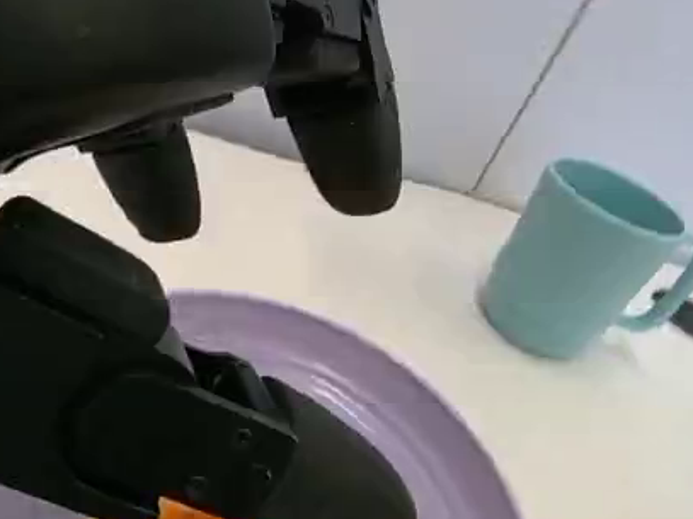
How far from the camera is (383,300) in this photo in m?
0.389

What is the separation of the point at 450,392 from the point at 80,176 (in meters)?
0.237

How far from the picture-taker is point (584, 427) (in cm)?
36.2

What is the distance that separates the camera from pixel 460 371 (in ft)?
1.188

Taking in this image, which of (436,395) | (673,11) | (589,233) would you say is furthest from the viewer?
(673,11)

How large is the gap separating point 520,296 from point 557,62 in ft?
0.591

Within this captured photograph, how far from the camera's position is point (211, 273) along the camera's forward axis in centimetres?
35.2

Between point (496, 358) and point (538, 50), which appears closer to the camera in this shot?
point (496, 358)

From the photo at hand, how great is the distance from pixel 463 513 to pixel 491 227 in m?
0.284

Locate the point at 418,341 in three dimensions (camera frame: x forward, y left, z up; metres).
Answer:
(0.371, -0.038, -0.044)

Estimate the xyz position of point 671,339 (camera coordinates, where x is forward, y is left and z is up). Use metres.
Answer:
(0.476, -0.220, -0.054)

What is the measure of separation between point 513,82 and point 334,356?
0.879 ft

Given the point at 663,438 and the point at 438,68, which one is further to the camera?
the point at 438,68

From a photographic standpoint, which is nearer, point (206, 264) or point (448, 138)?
point (206, 264)

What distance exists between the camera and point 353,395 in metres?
0.296

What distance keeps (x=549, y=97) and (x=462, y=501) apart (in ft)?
1.029

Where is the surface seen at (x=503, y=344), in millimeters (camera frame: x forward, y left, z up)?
(397, -89, -49)

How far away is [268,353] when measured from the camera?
30.0 centimetres

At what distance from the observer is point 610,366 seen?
1.374 ft

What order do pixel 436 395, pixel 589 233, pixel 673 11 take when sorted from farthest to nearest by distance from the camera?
pixel 673 11, pixel 589 233, pixel 436 395

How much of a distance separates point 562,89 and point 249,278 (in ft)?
0.877

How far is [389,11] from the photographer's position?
17.26 inches

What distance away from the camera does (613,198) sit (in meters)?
0.395
